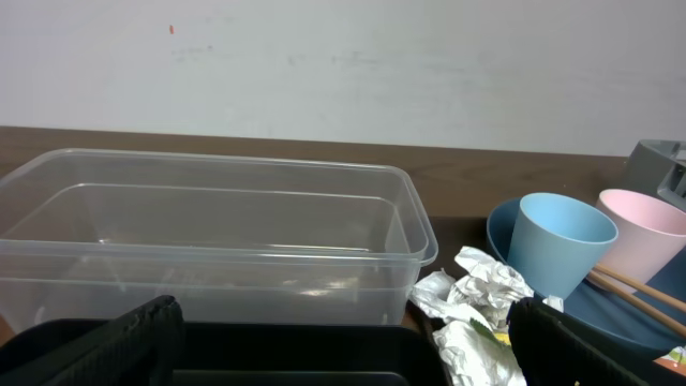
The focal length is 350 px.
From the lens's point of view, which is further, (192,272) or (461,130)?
(461,130)

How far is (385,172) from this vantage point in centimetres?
32.8

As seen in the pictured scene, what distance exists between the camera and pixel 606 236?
0.287m

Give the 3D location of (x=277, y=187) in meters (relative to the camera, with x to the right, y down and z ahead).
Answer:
(-0.065, -0.006, 0.329)

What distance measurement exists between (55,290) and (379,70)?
485 millimetres

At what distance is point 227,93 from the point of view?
0.559 m

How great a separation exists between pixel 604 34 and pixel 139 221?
0.711 m

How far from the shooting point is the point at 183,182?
0.321 meters

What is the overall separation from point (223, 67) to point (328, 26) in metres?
0.173

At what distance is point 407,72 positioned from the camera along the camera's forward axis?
560 millimetres

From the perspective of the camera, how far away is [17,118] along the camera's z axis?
0.552 metres

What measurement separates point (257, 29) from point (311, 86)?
113 mm

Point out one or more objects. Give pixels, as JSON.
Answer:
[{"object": "clear tub", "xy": [214, 236]}]

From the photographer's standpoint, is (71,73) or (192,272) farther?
(71,73)

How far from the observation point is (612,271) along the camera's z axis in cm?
30.9

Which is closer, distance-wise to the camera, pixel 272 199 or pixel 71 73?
pixel 272 199

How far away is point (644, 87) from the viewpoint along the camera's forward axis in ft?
1.981

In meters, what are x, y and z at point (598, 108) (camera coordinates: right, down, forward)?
(0.453, -0.152, 0.617)
